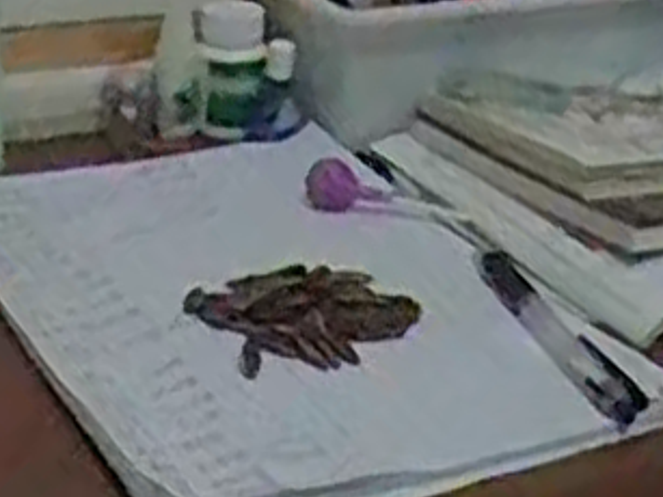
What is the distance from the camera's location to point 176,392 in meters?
0.500

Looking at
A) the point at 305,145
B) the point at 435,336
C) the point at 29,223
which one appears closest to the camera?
the point at 435,336

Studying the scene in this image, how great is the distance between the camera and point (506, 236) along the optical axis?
0.622 meters

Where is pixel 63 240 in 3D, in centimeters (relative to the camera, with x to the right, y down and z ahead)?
(-11.6, -0.3, 61.0)

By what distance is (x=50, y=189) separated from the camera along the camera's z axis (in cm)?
67.1

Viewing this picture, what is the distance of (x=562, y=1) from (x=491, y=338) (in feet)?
0.836

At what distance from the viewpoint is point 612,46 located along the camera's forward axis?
2.408ft

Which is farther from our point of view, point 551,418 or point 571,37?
point 571,37

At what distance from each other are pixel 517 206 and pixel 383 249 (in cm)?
6.8

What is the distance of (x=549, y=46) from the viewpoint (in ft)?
2.368

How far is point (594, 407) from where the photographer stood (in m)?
0.511

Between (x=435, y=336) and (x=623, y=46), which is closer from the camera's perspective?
(x=435, y=336)

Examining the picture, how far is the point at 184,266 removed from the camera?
587 millimetres

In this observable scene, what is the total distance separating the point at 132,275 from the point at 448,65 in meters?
0.219

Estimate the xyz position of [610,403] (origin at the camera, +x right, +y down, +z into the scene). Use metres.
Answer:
(0.100, 0.056, 0.512)

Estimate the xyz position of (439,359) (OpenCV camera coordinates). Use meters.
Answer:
(0.042, 0.043, 0.544)

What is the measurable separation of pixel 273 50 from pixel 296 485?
33.1 cm

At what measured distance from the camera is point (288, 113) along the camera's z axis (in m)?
0.744

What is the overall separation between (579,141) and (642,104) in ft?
0.240

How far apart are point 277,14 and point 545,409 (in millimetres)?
307

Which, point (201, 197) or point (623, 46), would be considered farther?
point (623, 46)

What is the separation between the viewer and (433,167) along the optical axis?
691mm

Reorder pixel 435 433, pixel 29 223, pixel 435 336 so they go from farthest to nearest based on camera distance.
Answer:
pixel 29 223 → pixel 435 336 → pixel 435 433
